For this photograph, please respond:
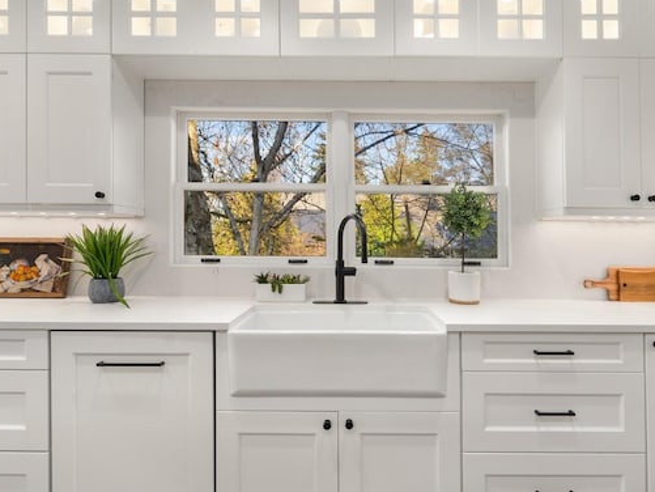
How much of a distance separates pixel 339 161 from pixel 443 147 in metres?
0.57

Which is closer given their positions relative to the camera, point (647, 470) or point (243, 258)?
point (647, 470)

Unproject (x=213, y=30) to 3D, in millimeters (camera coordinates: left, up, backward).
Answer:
(498, 946, -1985)

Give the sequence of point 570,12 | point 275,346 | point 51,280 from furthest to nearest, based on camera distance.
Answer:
point 51,280
point 570,12
point 275,346

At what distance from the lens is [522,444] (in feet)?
5.38

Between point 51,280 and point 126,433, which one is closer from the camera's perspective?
point 126,433

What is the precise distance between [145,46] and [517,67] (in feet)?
5.55

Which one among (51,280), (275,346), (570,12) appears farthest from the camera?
(51,280)

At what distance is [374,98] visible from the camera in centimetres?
232

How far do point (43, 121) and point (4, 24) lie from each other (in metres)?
0.46

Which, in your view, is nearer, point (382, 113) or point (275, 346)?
point (275, 346)

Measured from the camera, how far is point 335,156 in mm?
2379

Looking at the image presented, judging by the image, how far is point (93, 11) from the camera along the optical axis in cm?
200

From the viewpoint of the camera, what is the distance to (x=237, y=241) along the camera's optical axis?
8.00 ft

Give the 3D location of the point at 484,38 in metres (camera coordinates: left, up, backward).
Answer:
(-0.69, 0.91, -1.95)

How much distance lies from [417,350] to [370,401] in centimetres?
26

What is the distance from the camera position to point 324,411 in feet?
5.41

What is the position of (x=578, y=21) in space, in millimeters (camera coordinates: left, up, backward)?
(-1114, 995, -1944)

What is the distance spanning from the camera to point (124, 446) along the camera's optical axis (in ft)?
5.53

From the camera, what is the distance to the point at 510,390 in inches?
64.5

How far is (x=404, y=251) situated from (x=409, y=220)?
0.56 ft

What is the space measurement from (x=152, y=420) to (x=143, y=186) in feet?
3.96

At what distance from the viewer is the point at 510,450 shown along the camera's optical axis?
1.64 meters
